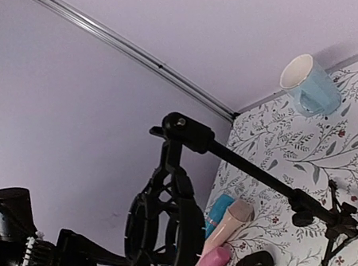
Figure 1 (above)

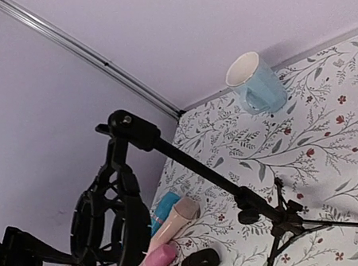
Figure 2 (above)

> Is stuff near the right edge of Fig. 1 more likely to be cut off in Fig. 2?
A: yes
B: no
B: no
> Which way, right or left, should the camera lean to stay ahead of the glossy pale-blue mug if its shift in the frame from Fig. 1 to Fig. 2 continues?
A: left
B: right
A: left
